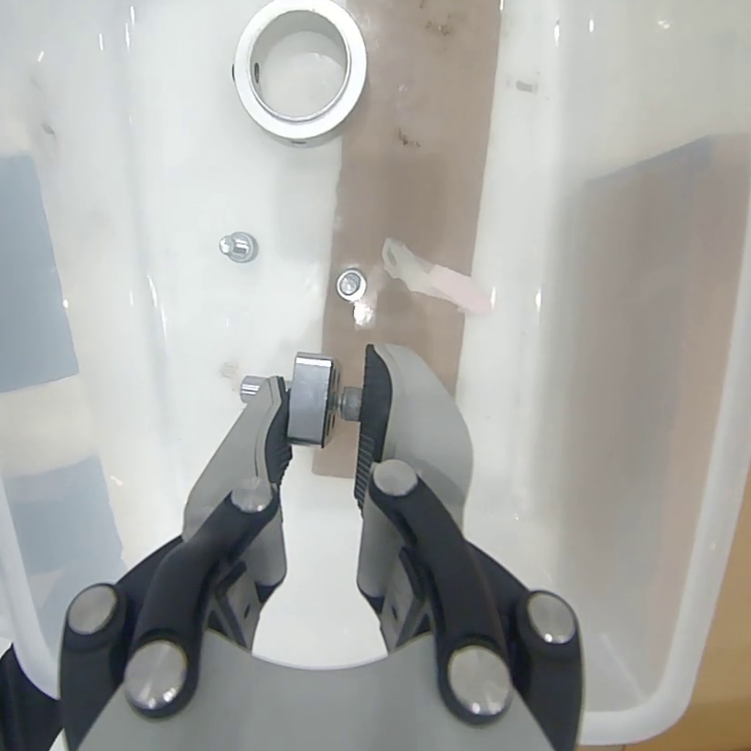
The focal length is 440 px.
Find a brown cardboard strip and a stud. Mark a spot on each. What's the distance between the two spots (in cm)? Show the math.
Brown cardboard strip: at (425, 101), depth ≈ 16.9 cm
Stud: at (311, 409), depth ≈ 12.0 cm
Gap in the image plane ≈ 12.5 cm
Depth gap = 16.9 − 12.0 = 4.9 cm
Total distance = √(gap in the image plane² + depth gap²) = √(12.5² + 4.9²) = 13.4 cm
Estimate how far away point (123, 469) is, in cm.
22.2
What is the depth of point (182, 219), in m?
0.190
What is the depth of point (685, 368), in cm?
11.0
